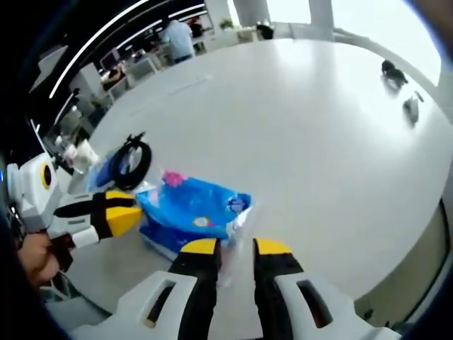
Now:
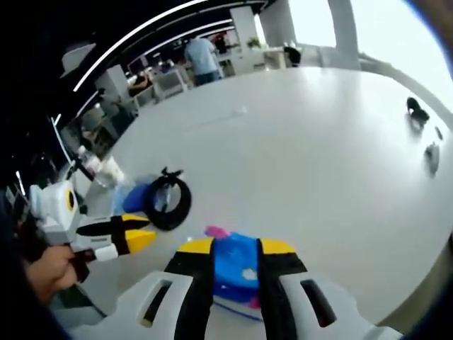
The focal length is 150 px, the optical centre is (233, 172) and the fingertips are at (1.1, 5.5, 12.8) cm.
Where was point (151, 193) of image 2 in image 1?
[118, 161]
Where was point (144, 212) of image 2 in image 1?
[113, 179]
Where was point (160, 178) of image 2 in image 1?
[125, 144]
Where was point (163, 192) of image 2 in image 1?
[127, 157]
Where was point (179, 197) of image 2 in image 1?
[140, 156]
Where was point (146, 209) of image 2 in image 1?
[113, 176]
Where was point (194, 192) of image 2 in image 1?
[156, 151]
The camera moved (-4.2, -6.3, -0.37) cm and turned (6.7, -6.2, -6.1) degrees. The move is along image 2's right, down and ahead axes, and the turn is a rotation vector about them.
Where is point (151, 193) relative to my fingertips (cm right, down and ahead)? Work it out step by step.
Match in image 1: (118, 161)
Lens distortion: too large to triangulate
Depth by eye ≈ 27.4 cm
Right of the camera ≈ -16.9 cm
Down from the camera ≈ 4.4 cm
From the fingertips = (right, down, depth) − fingertips = (-16.9, 4.4, 27.4) − (1.1, 5.5, 12.8) = (-18.0, -1.1, 14.6) cm
Between the fingers? no
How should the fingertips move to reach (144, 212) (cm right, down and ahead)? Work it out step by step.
Match in image 1: (113, 179)
Lens distortion: too large to triangulate
Depth by eye ≈ 25.4 cm
Right of the camera ≈ -17.8 cm
Down from the camera ≈ 7.9 cm
From the fingertips = (right, down, depth) − fingertips = (-17.8, 7.9, 25.4) − (1.1, 5.5, 12.8) = (-18.9, 2.4, 12.6) cm
Between the fingers? no
